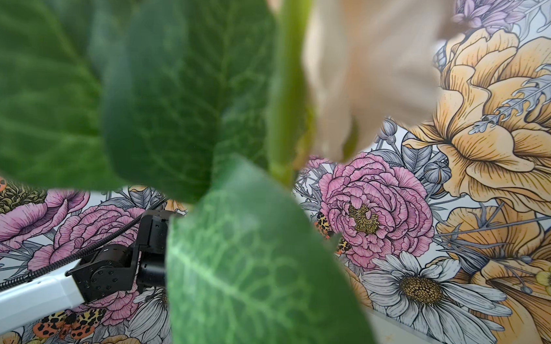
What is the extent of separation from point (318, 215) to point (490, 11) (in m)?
0.61

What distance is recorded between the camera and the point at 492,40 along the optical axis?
41.7cm

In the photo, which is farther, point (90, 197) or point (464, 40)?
point (90, 197)

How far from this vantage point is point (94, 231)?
60.4 cm

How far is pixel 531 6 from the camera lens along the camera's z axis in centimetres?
38.0

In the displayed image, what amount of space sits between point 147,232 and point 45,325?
1.586 feet

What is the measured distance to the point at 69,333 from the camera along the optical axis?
0.55m

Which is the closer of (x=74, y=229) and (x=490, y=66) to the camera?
(x=490, y=66)

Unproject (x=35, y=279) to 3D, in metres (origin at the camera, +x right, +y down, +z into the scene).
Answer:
(-0.358, 0.149, 0.306)

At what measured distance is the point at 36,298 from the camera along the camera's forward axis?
297 mm

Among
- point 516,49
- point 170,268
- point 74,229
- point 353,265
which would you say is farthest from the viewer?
point 353,265

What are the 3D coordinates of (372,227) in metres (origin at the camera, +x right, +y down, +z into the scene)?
(0.293, 0.161, 0.662)

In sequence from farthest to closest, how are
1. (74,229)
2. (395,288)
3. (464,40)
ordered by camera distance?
(395,288) > (74,229) > (464,40)

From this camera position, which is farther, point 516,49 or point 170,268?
point 516,49

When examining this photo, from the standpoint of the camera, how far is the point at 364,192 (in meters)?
0.66

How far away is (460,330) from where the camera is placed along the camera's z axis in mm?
547

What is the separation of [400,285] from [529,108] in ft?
1.60

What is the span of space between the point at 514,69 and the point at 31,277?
0.85 meters

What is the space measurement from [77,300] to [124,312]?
1.417 ft

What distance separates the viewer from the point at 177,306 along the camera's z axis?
59 millimetres

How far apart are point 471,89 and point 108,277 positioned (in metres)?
0.72

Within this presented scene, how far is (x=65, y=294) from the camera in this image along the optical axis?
30.9 cm

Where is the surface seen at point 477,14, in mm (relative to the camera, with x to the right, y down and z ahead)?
(365, -263, 423)
